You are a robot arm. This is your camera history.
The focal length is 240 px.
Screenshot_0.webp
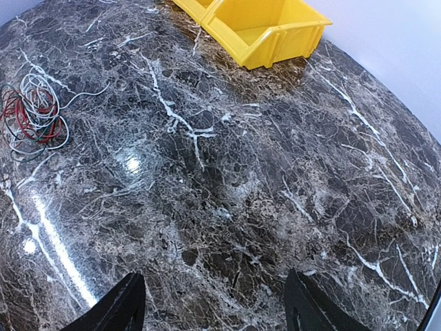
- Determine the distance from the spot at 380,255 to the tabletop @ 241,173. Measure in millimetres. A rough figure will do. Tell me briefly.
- They're about 200 millimeters apart.
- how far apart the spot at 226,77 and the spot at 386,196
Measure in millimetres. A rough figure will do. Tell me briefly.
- Around 278 millimeters, point to point.
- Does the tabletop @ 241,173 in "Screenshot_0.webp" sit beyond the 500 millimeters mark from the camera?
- no
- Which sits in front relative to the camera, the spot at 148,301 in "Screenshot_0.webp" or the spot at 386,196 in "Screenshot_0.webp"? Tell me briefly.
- Should be the spot at 148,301 in "Screenshot_0.webp".
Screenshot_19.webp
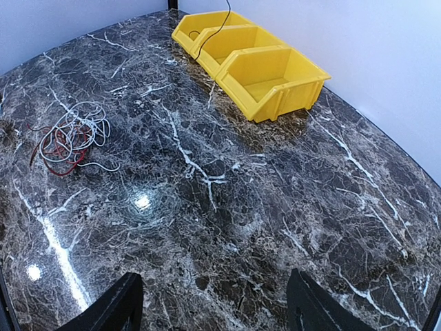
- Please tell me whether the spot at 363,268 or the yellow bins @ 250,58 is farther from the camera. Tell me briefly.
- My answer is the yellow bins @ 250,58.
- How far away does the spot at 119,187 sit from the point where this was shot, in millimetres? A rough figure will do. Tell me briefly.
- Estimated at 309 millimeters.
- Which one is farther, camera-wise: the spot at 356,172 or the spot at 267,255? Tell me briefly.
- It's the spot at 356,172.
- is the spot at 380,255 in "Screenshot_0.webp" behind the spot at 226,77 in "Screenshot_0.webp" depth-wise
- no
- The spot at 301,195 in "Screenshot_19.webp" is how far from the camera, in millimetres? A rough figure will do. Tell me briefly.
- About 318 millimeters from the camera.
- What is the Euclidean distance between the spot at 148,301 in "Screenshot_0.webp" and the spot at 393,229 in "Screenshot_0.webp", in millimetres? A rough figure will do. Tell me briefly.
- Straight line: 301 millimeters.
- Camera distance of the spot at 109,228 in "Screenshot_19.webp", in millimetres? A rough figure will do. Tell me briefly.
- It's roughly 273 millimeters from the lens.
